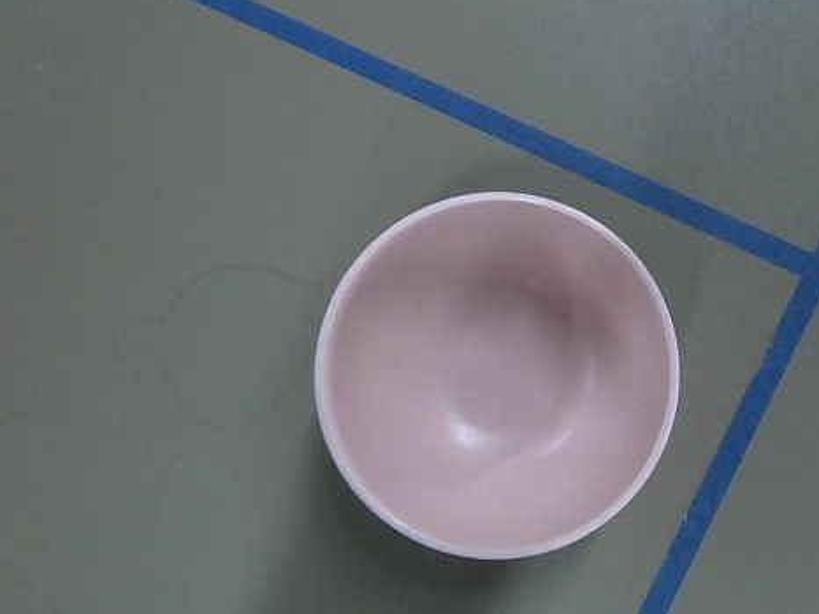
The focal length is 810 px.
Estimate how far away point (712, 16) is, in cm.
32.7
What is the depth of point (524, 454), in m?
0.311
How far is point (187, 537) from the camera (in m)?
0.327
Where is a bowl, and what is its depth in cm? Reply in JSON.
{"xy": [498, 354], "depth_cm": 32.1}
